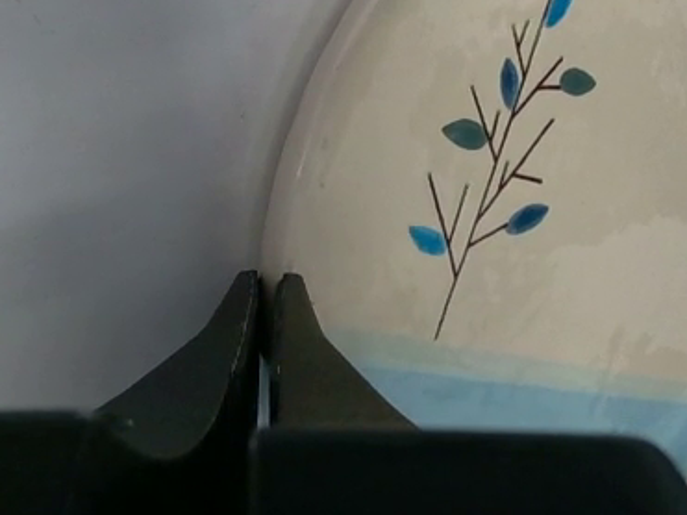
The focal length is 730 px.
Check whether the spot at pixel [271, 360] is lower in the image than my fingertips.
Yes.
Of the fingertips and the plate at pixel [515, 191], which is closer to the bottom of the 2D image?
The fingertips are closer to the bottom edge than the plate at pixel [515, 191].
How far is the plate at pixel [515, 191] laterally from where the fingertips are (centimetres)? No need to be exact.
My estimate is 6 centimetres right.
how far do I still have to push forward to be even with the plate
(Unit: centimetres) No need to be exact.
The plate is 4 centimetres ahead.
